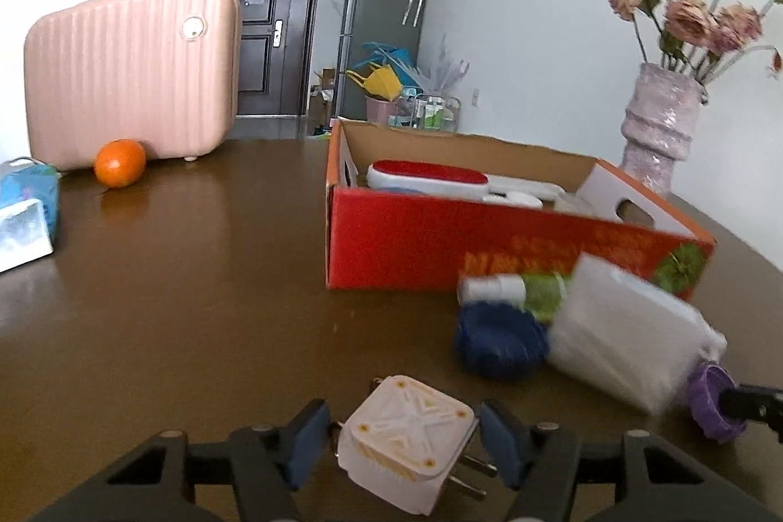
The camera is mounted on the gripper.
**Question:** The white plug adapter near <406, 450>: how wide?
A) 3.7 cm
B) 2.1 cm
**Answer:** A

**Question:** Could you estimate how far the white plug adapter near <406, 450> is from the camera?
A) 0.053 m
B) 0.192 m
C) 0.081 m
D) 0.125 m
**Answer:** D

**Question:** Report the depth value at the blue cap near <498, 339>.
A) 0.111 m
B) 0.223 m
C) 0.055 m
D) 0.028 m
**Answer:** B

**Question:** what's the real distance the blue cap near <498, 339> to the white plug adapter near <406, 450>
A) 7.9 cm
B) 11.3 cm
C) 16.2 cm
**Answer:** B

